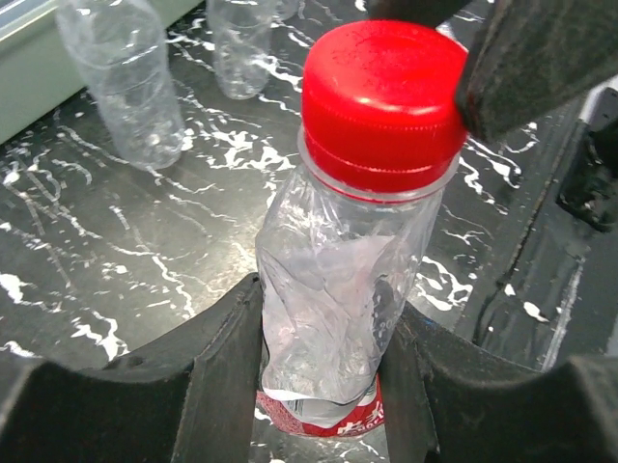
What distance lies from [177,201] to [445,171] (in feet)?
1.145

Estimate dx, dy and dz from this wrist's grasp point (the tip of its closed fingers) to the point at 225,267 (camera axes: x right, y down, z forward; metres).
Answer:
(-0.078, 0.013, 0.229)

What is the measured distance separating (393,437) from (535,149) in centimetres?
46.9

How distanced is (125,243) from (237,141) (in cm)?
14.4

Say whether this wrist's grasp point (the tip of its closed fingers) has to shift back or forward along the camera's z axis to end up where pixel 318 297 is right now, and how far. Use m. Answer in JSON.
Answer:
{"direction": "back", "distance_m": 0.048}

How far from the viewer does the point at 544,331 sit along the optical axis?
0.403m

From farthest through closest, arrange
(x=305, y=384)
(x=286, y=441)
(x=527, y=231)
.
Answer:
(x=527, y=231) > (x=286, y=441) > (x=305, y=384)

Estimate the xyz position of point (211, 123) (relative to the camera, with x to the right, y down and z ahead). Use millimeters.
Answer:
(-97, -109, 426)

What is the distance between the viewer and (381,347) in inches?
4.35

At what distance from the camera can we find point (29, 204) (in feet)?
1.220

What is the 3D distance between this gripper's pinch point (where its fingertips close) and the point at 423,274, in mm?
279

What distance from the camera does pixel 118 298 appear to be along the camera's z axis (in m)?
0.356

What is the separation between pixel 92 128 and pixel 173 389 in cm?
40.9

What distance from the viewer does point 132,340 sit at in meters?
0.347

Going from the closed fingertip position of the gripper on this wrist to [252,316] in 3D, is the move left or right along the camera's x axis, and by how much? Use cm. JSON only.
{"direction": "left", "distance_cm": 2.0}

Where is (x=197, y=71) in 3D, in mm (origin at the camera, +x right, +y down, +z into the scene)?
(-117, -168, 444)

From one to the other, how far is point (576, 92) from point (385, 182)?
0.103 ft

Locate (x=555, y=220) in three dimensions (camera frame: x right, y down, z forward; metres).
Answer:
(0.274, -0.012, 0.450)

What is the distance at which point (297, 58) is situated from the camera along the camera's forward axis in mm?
470

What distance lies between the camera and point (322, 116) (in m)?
0.069

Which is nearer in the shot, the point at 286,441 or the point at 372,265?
the point at 372,265

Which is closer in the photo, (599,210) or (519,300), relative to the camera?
(519,300)

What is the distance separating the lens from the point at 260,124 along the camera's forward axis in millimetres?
434

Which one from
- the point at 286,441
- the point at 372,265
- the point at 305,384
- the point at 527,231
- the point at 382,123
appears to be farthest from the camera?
the point at 527,231

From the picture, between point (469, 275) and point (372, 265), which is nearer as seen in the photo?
point (372, 265)

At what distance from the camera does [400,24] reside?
0.077 m

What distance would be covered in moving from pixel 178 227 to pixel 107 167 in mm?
88
